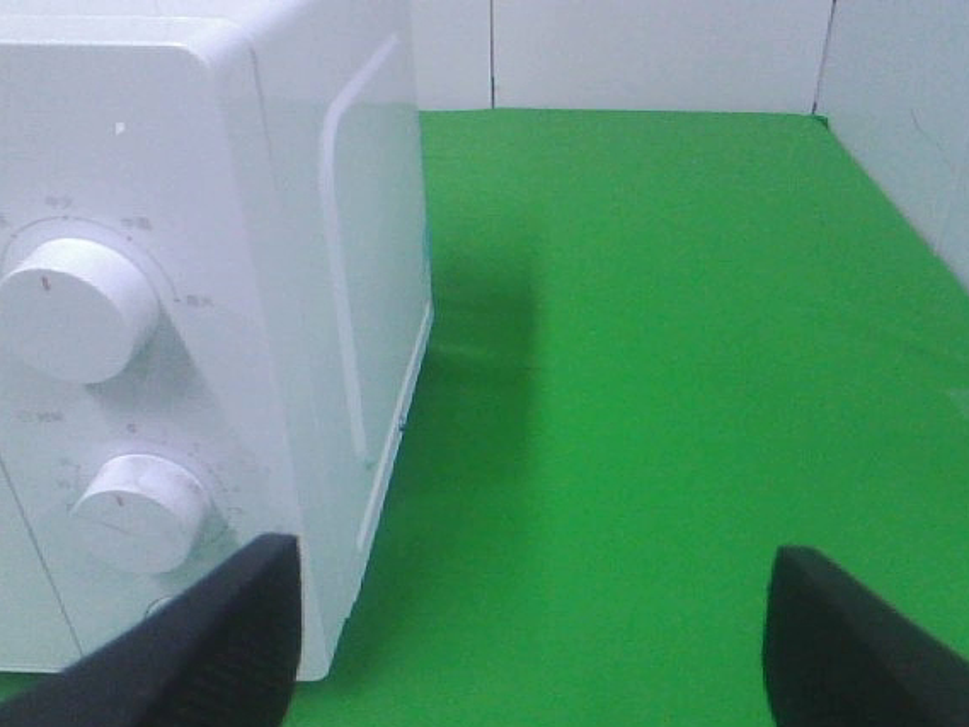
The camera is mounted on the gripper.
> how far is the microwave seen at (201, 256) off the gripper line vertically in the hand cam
1.9cm up
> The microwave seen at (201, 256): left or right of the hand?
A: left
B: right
A: left
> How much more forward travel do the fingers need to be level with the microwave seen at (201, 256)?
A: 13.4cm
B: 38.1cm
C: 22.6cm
A: 13.4cm
